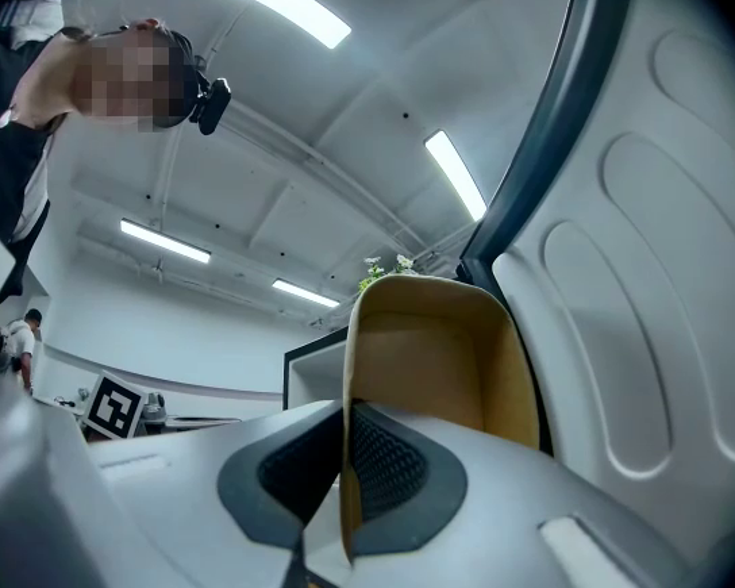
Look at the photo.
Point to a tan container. column 441, row 368
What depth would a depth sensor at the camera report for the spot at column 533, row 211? 0.12 meters.
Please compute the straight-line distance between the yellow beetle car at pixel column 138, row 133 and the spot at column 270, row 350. I can't find the yellow beetle car in this picture.
